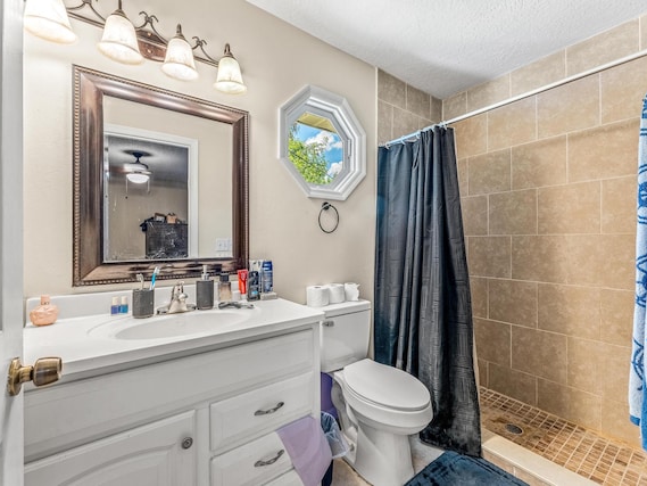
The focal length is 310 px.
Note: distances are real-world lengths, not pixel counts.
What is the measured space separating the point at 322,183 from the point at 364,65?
89cm

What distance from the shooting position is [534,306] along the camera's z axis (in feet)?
6.74

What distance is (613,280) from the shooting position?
5.66ft

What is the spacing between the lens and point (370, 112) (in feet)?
6.98

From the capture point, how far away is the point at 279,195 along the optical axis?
171cm

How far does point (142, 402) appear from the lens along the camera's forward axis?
87 centimetres

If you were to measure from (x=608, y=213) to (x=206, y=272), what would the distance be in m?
2.24

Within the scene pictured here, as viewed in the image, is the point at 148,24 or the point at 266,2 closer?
the point at 148,24

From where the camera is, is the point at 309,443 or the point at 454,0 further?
the point at 454,0

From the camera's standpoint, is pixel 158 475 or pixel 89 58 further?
pixel 89 58

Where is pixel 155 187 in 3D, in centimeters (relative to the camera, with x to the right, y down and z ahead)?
(-74, -25, 137)

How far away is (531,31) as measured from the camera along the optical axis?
5.80ft

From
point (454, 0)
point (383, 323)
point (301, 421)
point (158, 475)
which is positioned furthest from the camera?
point (383, 323)

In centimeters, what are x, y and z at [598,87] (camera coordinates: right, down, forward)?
(162, -92, 177)

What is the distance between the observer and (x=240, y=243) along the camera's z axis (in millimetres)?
1573

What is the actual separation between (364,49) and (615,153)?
1.59 meters

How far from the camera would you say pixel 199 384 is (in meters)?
0.96

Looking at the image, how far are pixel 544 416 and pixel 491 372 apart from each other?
0.39 meters

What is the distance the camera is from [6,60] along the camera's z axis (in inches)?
19.6

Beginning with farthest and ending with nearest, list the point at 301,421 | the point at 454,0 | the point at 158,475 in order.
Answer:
1. the point at 454,0
2. the point at 301,421
3. the point at 158,475

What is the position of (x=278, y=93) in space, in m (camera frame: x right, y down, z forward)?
(-0.25, -0.82, 1.70)

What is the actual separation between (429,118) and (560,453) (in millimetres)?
2366

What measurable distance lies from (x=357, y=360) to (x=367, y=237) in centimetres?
81
